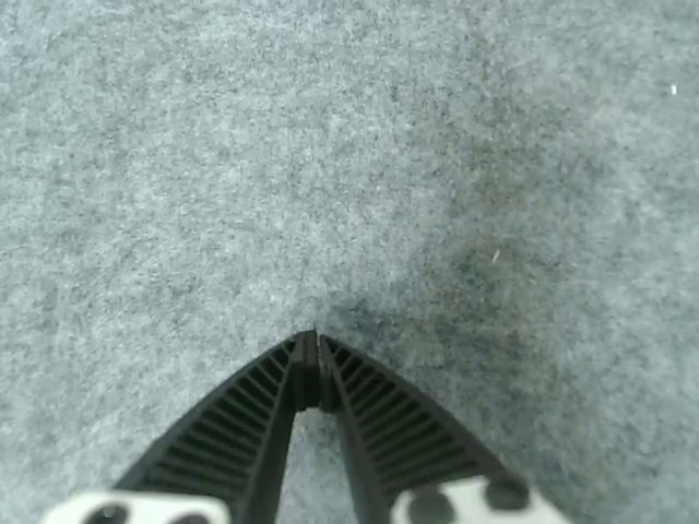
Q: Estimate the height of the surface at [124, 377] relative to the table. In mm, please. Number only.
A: 0
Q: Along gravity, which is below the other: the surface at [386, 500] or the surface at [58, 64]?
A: surface at [58, 64]
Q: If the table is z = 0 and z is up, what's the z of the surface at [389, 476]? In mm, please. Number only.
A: 70
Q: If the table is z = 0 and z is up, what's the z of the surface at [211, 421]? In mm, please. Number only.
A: 55
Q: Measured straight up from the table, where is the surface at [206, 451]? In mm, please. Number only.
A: 62
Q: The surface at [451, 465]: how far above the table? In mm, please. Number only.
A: 69
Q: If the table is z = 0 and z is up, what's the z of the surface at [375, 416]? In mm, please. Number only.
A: 56
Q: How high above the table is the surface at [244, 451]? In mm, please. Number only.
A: 63
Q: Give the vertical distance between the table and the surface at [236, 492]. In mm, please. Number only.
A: 71
